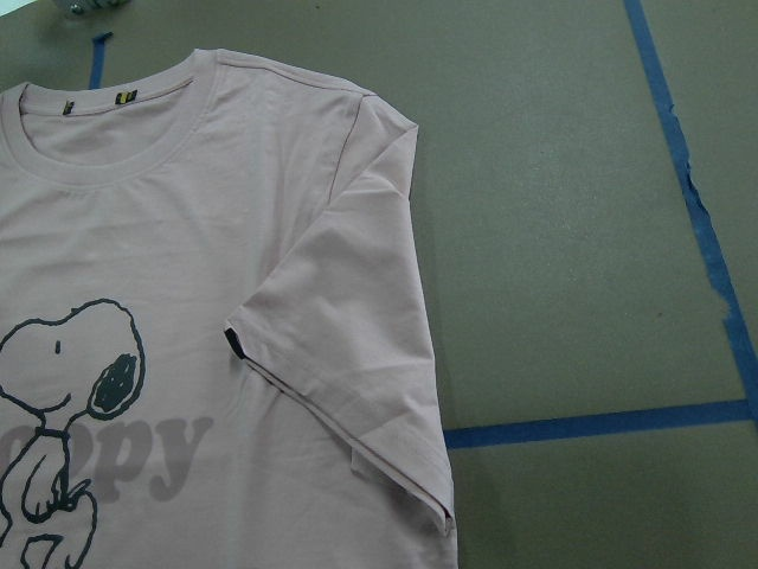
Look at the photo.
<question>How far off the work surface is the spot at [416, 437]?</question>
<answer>Roughly 1.8 centimeters.</answer>
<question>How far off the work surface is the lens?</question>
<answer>Roughly 29.8 centimeters.</answer>
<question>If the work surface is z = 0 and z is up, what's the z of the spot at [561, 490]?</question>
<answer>Roughly 0.0 centimeters.</answer>
